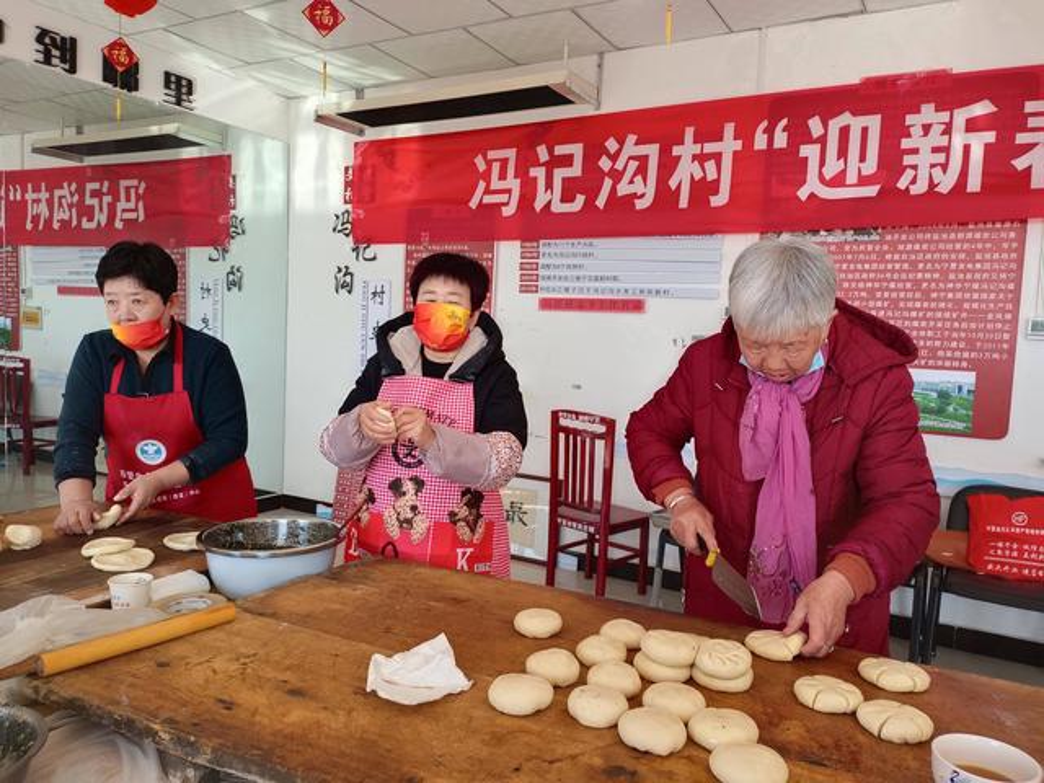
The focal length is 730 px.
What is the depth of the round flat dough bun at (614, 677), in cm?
121.9
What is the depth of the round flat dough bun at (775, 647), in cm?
134.1
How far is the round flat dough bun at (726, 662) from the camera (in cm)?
123.3
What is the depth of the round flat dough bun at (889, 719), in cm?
109.8
